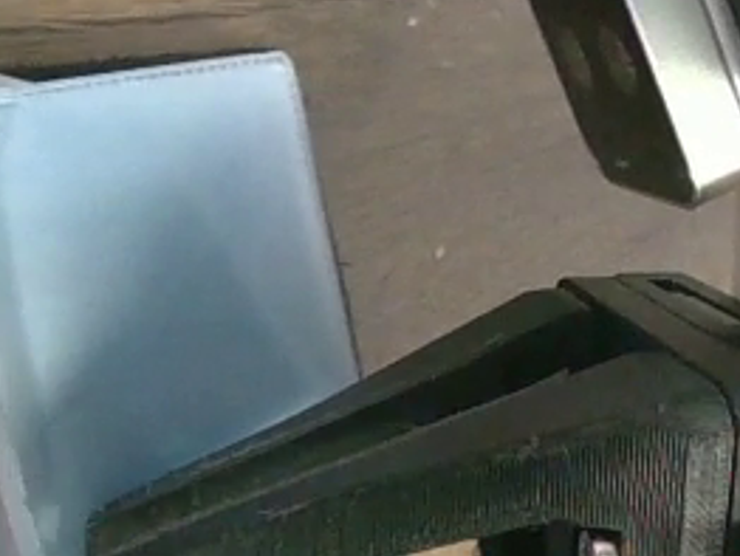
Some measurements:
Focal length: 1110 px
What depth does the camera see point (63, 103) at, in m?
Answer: 0.15 m.
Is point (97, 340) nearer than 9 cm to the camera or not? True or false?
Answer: False.
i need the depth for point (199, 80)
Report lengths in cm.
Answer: 17 cm.
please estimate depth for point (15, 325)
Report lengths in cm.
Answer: 15 cm.
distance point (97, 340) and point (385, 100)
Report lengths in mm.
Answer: 94 mm.
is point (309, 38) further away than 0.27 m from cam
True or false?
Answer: False.
